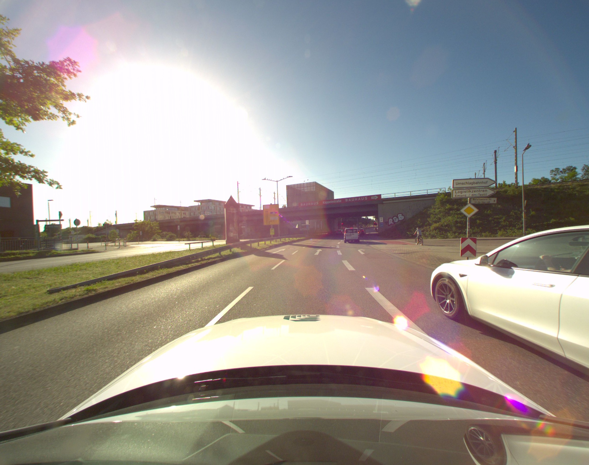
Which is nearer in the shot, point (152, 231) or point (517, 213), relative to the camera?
point (517, 213)

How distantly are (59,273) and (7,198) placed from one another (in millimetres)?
25769

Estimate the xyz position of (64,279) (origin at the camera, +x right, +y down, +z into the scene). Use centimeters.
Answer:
(-758, 155, 712)

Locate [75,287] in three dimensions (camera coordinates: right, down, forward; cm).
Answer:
(-577, 144, 570)

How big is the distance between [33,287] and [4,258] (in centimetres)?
1128

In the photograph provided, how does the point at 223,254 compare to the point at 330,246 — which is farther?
the point at 330,246

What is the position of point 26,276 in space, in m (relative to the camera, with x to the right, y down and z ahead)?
(-9.00, 1.47, 7.29)

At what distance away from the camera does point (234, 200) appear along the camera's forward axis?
2445 centimetres

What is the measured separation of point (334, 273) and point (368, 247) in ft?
48.6

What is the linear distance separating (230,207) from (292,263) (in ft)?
49.7

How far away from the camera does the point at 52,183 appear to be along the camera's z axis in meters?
6.08

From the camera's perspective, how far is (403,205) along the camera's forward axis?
39.6 metres

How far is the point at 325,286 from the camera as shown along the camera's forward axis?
20.8 feet

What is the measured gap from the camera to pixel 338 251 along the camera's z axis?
58.2 ft

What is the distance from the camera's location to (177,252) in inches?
648

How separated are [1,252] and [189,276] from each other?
1765cm

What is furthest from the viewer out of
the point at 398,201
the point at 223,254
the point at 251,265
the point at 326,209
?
the point at 326,209

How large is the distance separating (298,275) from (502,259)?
233 inches

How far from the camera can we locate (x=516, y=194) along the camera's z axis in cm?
2959

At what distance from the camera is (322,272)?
8.57m

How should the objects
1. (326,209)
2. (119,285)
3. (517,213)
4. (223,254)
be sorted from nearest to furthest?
(119,285)
(223,254)
(517,213)
(326,209)

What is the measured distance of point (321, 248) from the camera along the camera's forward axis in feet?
69.5

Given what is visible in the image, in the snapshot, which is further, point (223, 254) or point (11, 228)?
point (11, 228)
